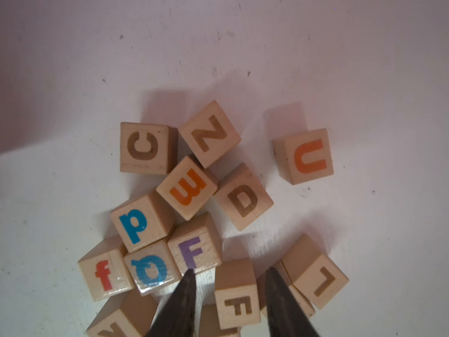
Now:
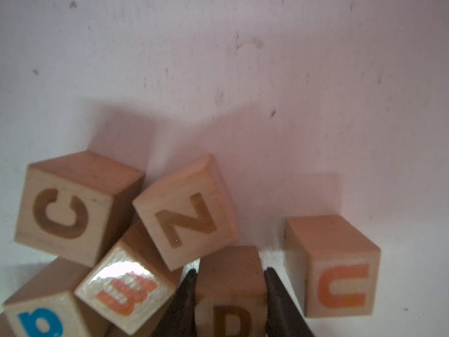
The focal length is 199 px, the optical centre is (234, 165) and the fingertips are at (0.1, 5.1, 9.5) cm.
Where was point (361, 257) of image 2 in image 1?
[315, 135]
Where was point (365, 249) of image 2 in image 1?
[317, 131]
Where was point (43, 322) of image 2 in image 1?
[134, 219]
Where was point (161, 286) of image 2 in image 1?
[206, 182]
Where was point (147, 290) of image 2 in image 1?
[197, 184]
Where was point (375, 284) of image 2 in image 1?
[328, 151]
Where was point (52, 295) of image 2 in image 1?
[138, 199]
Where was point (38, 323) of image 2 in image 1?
[131, 220]
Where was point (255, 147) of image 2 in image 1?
[242, 97]
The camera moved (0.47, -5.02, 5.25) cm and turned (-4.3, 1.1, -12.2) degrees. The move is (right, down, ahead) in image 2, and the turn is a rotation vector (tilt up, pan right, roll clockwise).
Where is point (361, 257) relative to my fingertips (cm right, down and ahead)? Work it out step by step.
Match in image 1: (315, 135)
Lens distortion: small
With the camera's turn undone = (315, 135) rotated by (4.3, -1.1, 12.2) degrees = (318, 138)
Shift in y = 138 - 257 = -119 px
Pixels from centre = 138 - 165 = -27 px
Depth = (focal length · move down - pixels from centre · move ahead) / shift = (199 · (-5.02) - (-27) · 5.25) / (-119) = (-998.98 - (-141.75)) / (-119) = -857.23 / (-119) = 7.2 cm
Right of the camera ≈ 4.6 cm
Down from the camera ≈ 3.1 cm
From the fingertips = (right, down, depth) - fingertips = (4.6, 3.1, 7.2) - (0.1, 5.1, 9.5) = (4.5, -2.0, -2.3) cm
Is that point where the fingertips would close? no
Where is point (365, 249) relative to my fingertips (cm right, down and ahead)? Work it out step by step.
Match in image 1: (317, 131)
Lens distortion: small
With the camera's turn undone = (317, 131) rotated by (4.3, -1.1, 12.2) degrees = (320, 134)
Shift in y = 134 - 249 = -115 px
Pixels from centre = 134 - 165 = -31 px
Depth = (focal length · move down - pixels from centre · move ahead) / shift = (199 · (-5.02) - (-31) · 5.25) / (-115) = (-998.98 - (-162.75)) / (-115) = -836.23 / (-115) = 7.3 cm
Right of the camera ≈ 4.8 cm
Down from the camera ≈ 2.9 cm
From the fingertips = (right, down, depth) - fingertips = (4.8, 2.9, 7.3) - (0.1, 5.1, 9.5) = (4.7, -2.2, -2.2) cm
Is that point where the fingertips would close? no
